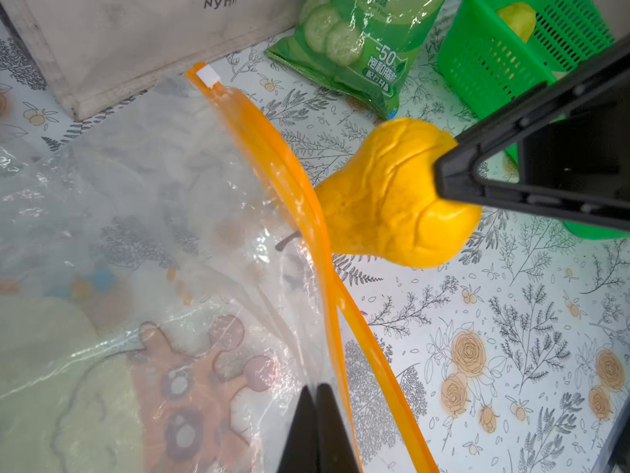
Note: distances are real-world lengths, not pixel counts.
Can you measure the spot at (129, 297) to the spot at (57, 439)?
3.5 inches

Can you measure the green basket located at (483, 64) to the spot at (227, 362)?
16.0 inches

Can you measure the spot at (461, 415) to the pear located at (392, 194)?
9.2 inches

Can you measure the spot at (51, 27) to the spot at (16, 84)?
3.5 inches

